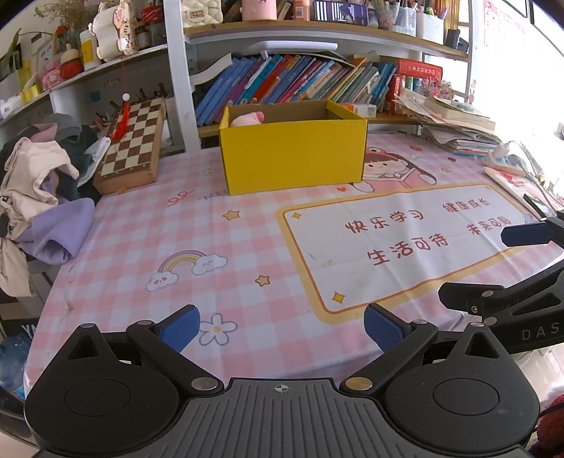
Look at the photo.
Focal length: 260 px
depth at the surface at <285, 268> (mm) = 303
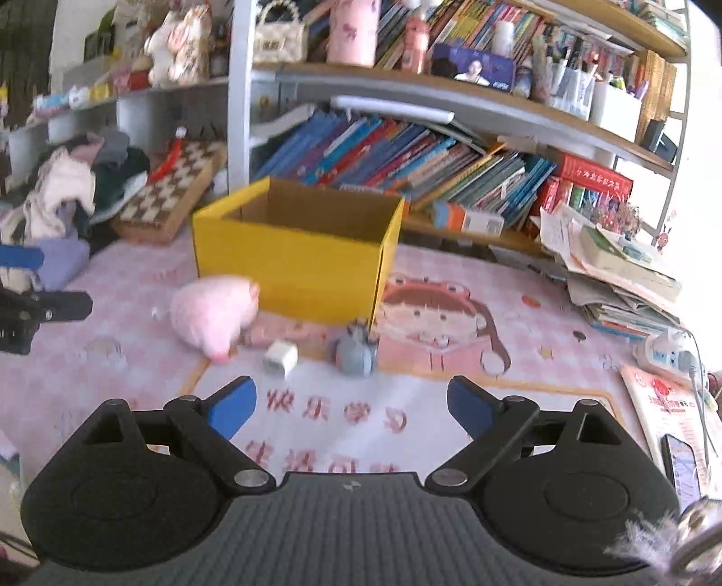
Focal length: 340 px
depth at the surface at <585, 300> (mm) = 462
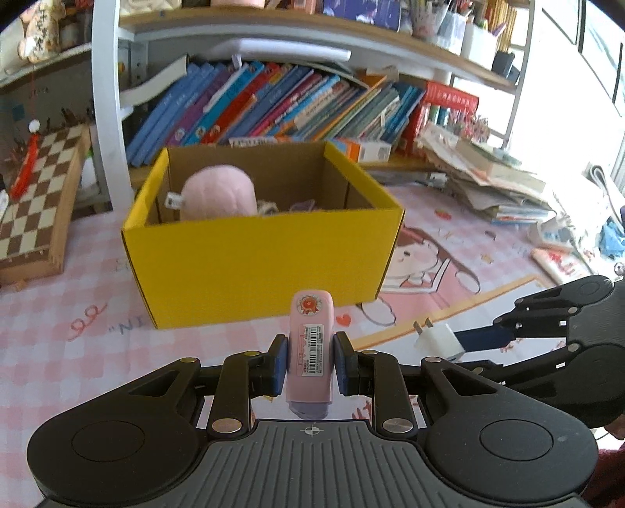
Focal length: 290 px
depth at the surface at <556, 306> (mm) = 154
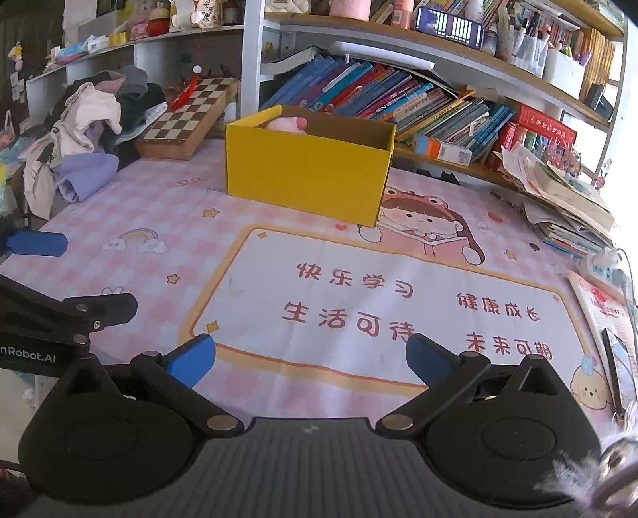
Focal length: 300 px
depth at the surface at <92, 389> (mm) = 63
